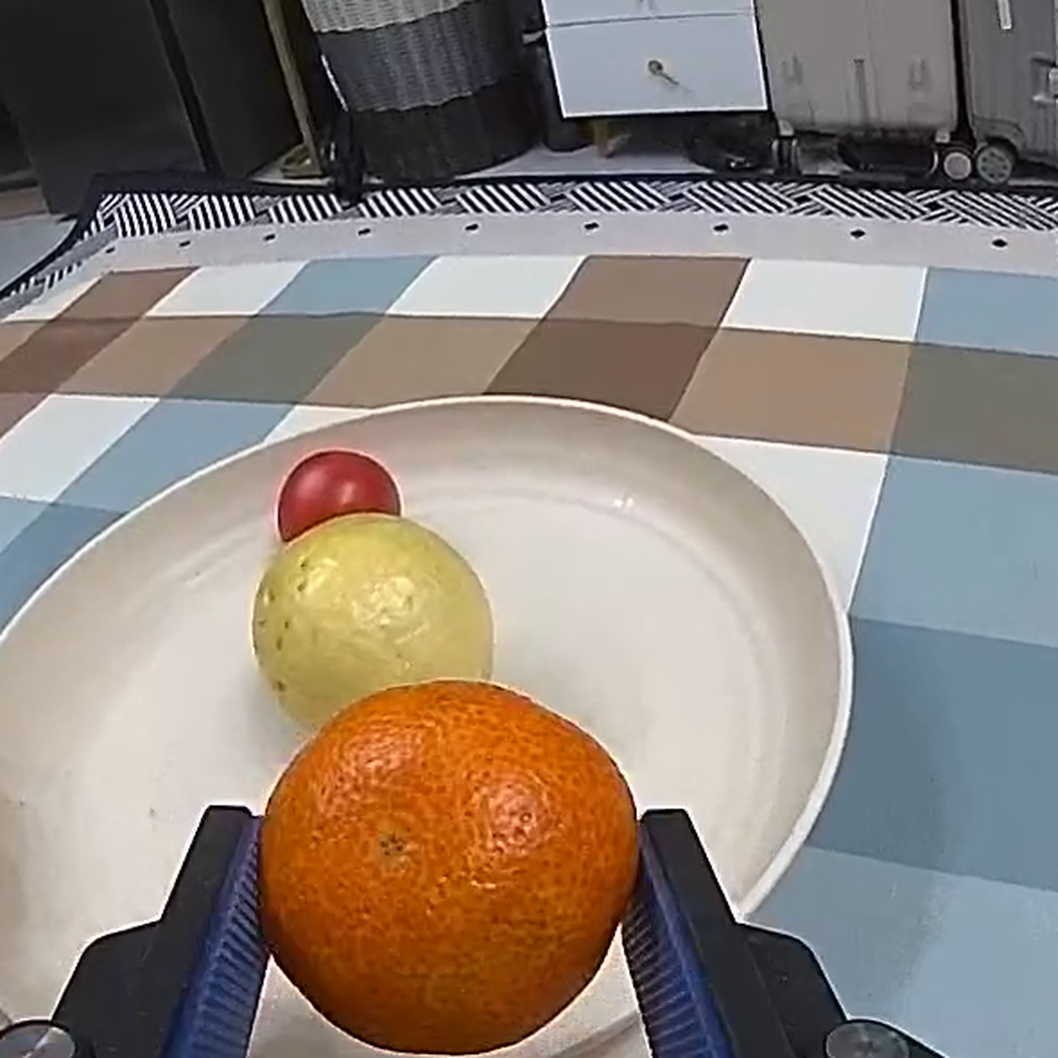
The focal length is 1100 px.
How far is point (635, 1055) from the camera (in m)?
0.186
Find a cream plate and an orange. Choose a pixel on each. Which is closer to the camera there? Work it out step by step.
Cream plate: at (666, 608), depth ≈ 26.7 cm
Orange: at (447, 843), depth ≈ 10.8 cm
Compare the depths: 10.8 < 26.7
Closer to the camera: orange
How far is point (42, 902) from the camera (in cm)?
22.9
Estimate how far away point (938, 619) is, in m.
0.250
